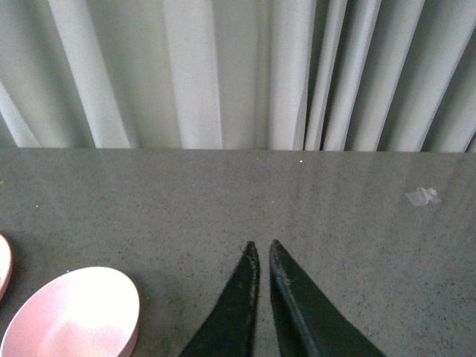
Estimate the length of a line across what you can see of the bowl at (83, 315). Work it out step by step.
Real span ≈ 11.6 cm
Opposite edges: (18, 312), (138, 312)
Span in the image = 138 - 18 = 120 px
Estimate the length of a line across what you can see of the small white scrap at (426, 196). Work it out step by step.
Real span ≈ 5.1 cm
Opposite edges: (407, 196), (437, 196)
Span in the image = 437 - 407 = 30 px
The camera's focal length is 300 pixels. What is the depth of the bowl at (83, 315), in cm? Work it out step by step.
Depth = focal length · real span / span in the image = 300 · 11.6 / 120 = 29.0 cm
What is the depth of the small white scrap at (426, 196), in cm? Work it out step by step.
Depth = focal length · real span / span in the image = 300 · 5.1 / 30 = 51.0 cm
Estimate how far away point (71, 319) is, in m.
0.32
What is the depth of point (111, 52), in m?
0.51
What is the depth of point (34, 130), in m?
0.59
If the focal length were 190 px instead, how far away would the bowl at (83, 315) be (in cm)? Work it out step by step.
Depth = focal length · real span / span in the image = 190 · 11.6 / 120 = 18.4 cm
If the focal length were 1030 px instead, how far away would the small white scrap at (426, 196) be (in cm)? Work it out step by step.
Depth = focal length · real span / span in the image = 1030 · 5.1 / 30 = 175.1 cm
